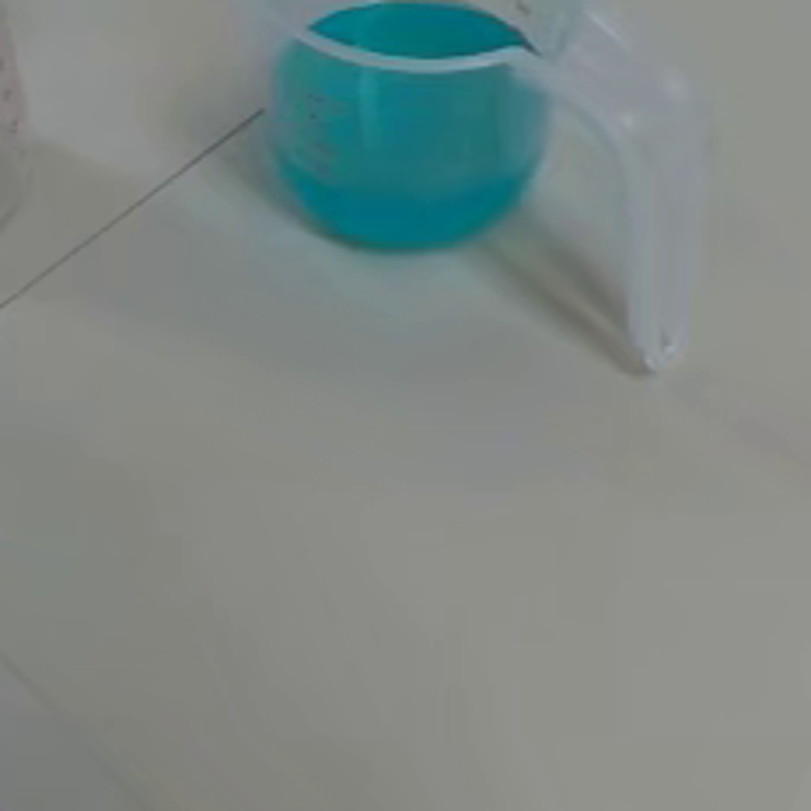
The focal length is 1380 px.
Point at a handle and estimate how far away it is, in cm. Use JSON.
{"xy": [637, 103], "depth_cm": 31.6}
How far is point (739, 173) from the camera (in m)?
0.392
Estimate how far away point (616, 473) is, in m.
0.333
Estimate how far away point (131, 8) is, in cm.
43.7
